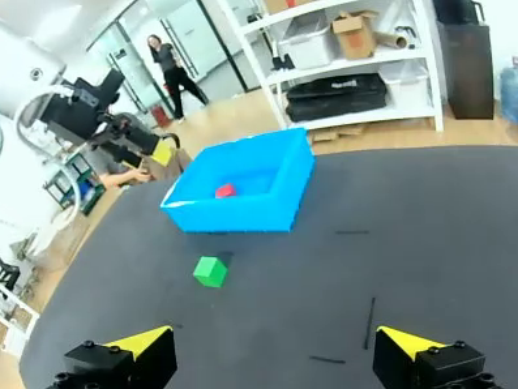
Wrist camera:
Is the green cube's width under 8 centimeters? yes
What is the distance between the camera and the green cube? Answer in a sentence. It's roughly 35.6 centimeters from the lens.
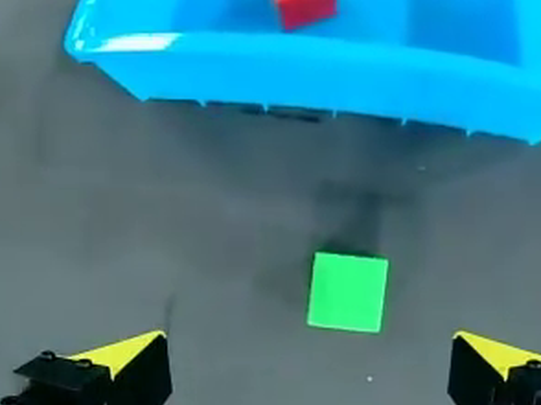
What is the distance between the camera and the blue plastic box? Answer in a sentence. It's roughly 15.6 centimeters from the lens.
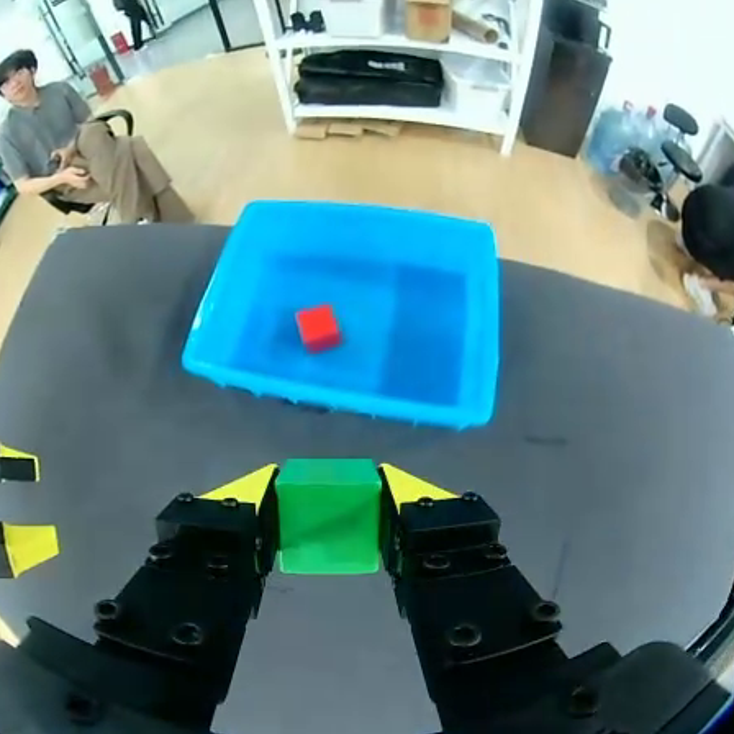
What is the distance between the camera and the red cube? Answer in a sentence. It's roughly 28.7 centimeters from the lens.
